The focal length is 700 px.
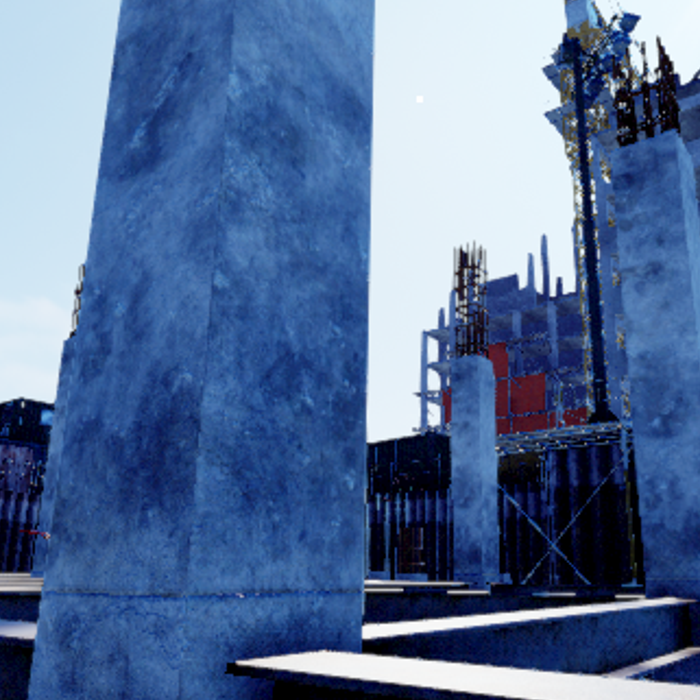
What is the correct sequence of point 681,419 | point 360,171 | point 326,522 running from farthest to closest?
point 681,419 → point 360,171 → point 326,522

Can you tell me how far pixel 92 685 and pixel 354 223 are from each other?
1.46 meters

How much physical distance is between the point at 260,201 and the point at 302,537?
0.90 meters

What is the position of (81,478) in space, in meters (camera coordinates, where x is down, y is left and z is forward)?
(0.35, 0.70, 1.90)

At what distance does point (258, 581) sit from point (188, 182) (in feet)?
3.44

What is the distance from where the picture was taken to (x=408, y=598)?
23.7ft

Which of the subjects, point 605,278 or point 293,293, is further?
point 605,278

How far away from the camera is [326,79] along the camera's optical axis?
7.39 feet

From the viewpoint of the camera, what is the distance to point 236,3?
1994mm

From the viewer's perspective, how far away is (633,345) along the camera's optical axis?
606 centimetres

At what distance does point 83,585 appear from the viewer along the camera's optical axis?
177cm

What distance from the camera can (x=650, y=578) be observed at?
215 inches

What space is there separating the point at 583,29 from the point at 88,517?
69602 millimetres

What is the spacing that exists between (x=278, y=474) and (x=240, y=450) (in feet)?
0.44

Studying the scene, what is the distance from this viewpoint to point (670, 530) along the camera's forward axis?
17.9ft

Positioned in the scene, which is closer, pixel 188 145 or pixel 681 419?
pixel 188 145

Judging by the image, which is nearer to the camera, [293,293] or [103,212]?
[293,293]

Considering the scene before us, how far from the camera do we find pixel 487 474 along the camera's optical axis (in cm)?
1254

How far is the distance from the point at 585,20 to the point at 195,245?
228ft

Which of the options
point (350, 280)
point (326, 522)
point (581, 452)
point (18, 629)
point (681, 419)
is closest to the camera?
point (326, 522)

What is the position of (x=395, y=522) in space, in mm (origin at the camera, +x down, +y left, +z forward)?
(7192, -1979, 28496)

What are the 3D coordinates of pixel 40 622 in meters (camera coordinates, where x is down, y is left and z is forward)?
(0.72, 0.80, 1.86)

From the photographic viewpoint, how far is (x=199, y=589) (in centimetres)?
154
